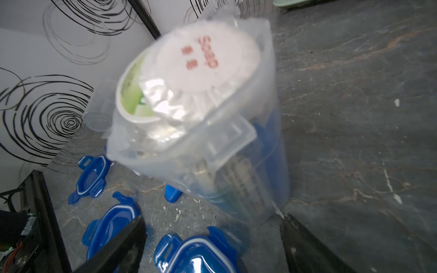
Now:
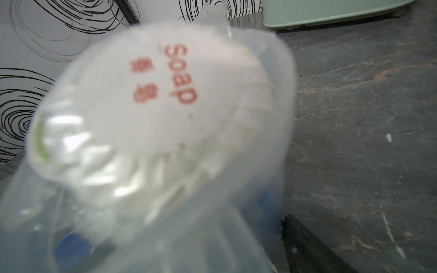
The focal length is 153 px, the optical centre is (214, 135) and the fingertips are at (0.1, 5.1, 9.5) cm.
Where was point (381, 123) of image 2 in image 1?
[391, 90]
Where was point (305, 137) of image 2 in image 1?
[314, 110]
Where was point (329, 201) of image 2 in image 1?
[335, 163]
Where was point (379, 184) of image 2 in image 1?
[383, 145]
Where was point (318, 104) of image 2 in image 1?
[328, 78]
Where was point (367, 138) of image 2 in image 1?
[374, 105]
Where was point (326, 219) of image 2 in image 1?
[331, 177]
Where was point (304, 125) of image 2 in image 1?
[314, 99]
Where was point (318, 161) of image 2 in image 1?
[326, 130]
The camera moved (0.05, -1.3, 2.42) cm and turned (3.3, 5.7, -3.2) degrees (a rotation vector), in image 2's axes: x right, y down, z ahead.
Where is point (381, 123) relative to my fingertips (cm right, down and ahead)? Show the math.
Same point in image 1: (391, 90)
Lens distortion: small
With the camera's turn undone = (391, 90) rotated by (-3.3, -5.7, 3.2) degrees = (359, 112)
Parallax in x = 359 − 381 = -22 px
Pixels from centre = 359 − 214 = 145 px
Depth = (focal length × move right − pixels from centre × move ahead) ÷ parallax = (153 × 0.05 − 145 × 2.42) ÷ (-22) = (7.65 − 350.9) ÷ (-22) = -343.25 ÷ (-22) = 15.6 cm
Right of the camera ≈ 17.2 cm
Down from the camera ≈ -1.2 cm
From the fingertips = (right, down, depth) − fingertips = (17.2, -1.2, 15.6) − (0.1, 5.1, 9.5) = (17.1, -6.3, 6.1) cm
Between the fingers? no
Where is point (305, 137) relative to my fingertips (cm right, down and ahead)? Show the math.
Same point in image 1: (314, 110)
Lens distortion: small, but non-square pixels can throw off triangulation
Depth by eye ≈ 16.9 cm
Right of the camera = (x − centre x) × depth ÷ focal length = (305 − 214) × 16.9 ÷ 153 = 10.1 cm
Down from the camera = (y − centre y) × depth ÷ focal length = (137 − 135) × 16.9 ÷ 153 = 0.2 cm
From the fingertips = (right, down, depth) − fingertips = (10.1, 0.2, 16.9) − (0.1, 5.1, 9.5) = (10.0, -4.9, 7.4) cm
Between the fingers? no
